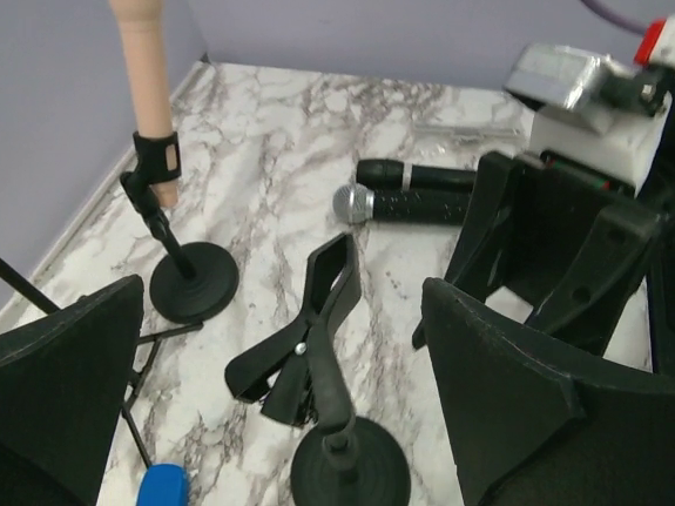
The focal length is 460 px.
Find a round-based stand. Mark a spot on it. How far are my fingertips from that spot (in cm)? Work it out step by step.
Where the fingertips would meet: at (282, 289), depth ≈ 14.9 cm
Round-based stand: at (186, 301), depth ≈ 54.5 cm
Ahead = object depth − fingertip depth = 54.5 − 14.9 = 39.6 cm
Right of the fingertips ≈ -13.2 cm
Down from the fingertips ≈ 6.4 cm
Distance = √(ahead² + right² + down²) = √(39.6² + (-13.2)² + 6.4²) = 42.2 cm
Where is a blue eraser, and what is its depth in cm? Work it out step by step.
Position in the image: (164, 486)
Edges: (141, 485), (188, 485)
Size in pixels = 188 − 141 = 47 px
True size ≈ 4.4 cm
Depth = focal length × true size ÷ size in pixels = 460 × 4.4 ÷ 47 = 43.1 cm
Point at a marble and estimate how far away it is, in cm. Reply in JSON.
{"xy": [274, 137], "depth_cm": 72.5}
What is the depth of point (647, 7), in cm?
59.4
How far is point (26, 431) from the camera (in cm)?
8.6
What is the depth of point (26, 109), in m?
0.577
